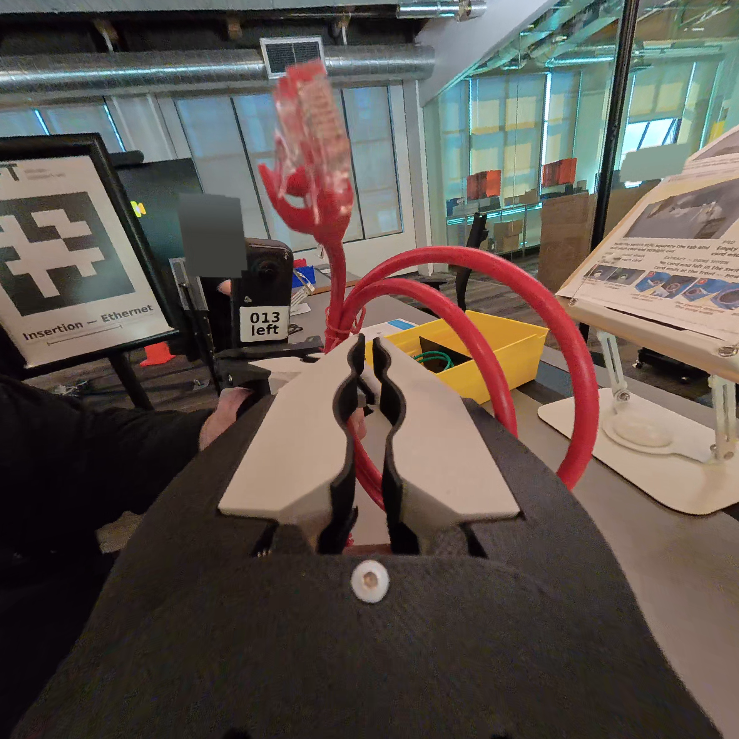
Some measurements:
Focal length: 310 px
Operator: Could you estimate how far pixel (634,86) is from the camera?
Robot: around 402 centimeters
Operator: Determine whether pixel (322,440) is positioned at a distance of less than 4 centimeters from the camera.
Robot: no
Operator: Find the depth of pixel (393,68).
Robot: around 394 centimeters
